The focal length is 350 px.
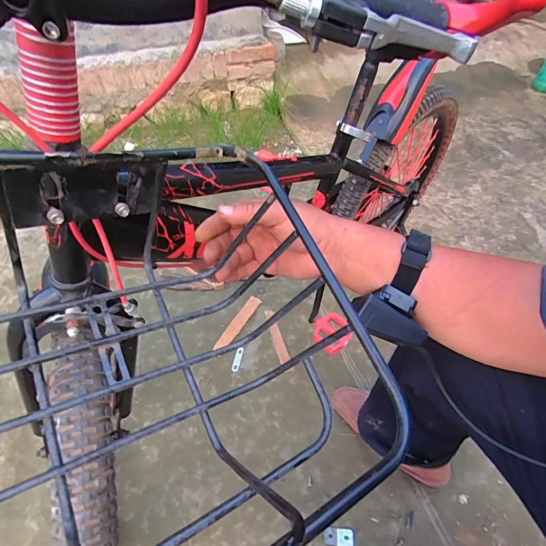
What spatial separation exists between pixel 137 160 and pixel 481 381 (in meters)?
0.377

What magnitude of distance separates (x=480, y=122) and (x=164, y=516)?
1.940 meters

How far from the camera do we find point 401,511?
660 mm

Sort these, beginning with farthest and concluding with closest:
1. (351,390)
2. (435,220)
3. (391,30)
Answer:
(435,220), (351,390), (391,30)

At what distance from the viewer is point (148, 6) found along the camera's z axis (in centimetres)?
17.1

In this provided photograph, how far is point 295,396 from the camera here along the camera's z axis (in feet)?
2.632

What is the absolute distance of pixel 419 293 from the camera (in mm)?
331

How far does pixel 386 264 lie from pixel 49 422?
29.7cm

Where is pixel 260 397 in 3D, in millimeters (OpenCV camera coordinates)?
(-28, 288, 813)

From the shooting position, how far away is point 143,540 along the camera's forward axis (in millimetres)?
639

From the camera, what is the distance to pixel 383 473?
18.2cm

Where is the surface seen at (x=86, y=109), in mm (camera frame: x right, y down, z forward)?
(-867, -760, 1632)

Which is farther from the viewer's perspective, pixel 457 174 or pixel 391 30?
pixel 457 174

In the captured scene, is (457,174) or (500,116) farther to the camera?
(500,116)

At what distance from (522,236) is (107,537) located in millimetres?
1312

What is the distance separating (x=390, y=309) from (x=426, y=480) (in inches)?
21.09

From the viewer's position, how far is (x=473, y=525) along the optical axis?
2.096ft

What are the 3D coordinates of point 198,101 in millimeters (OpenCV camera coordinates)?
(-385, -888, 1811)

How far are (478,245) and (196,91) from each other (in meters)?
1.498

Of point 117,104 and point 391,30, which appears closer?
point 391,30

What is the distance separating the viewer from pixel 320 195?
0.643 meters

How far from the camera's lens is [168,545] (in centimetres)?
17.6

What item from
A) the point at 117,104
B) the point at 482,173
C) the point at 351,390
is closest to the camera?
the point at 351,390
